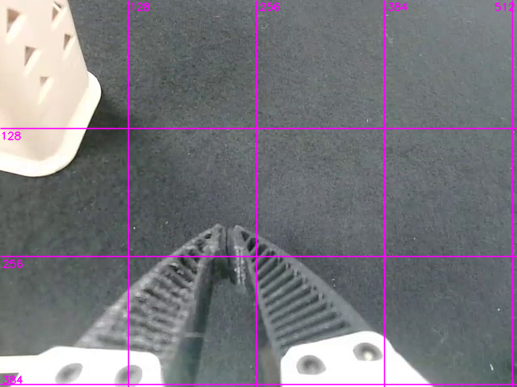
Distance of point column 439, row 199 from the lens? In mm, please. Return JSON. {"answer_mm": 214}
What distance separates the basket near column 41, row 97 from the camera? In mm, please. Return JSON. {"answer_mm": 164}
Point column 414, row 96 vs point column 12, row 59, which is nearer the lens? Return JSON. {"answer": "point column 12, row 59"}
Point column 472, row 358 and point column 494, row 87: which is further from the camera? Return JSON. {"answer": "point column 494, row 87"}
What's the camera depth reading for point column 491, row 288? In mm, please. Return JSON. {"answer_mm": 193}
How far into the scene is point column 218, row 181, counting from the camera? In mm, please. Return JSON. {"answer_mm": 199}
